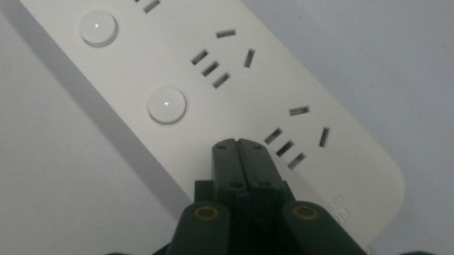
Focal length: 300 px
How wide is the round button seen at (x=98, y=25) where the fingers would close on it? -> 1.5cm.
